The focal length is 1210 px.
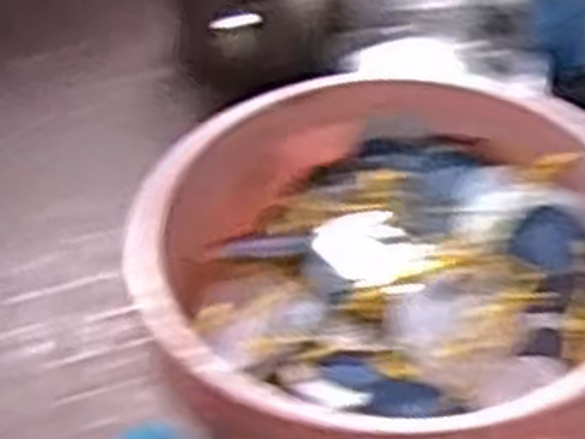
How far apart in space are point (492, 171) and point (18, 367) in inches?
10.40

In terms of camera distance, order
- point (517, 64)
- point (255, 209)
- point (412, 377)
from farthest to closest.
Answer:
point (517, 64), point (255, 209), point (412, 377)

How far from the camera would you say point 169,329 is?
1.542 feet

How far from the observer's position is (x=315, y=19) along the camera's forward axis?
0.780 m

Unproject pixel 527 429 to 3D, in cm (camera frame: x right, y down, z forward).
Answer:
(8.6, 7.7, 44.6)

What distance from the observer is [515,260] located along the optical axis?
52.1 centimetres

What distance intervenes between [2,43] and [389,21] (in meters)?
0.278

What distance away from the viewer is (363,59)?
767 mm

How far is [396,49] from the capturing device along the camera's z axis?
0.757 meters

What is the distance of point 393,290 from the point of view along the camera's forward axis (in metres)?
0.527

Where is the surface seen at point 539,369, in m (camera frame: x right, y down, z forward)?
(0.099, 0.060, 0.491)

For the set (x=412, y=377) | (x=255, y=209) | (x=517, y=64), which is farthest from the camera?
(x=517, y=64)

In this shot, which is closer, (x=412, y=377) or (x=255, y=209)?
(x=412, y=377)

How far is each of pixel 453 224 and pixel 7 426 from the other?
0.244m

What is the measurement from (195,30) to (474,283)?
0.356m

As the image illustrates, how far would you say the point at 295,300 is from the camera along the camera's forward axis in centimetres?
53.0

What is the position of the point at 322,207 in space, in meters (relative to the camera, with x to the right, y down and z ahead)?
(0.014, -0.006, 0.585)

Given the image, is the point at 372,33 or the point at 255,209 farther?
the point at 372,33

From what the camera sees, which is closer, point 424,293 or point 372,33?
point 424,293

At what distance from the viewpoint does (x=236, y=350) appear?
514 millimetres

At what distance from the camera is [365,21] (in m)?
0.786

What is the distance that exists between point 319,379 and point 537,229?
0.119 m

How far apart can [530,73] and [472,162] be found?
0.187 metres
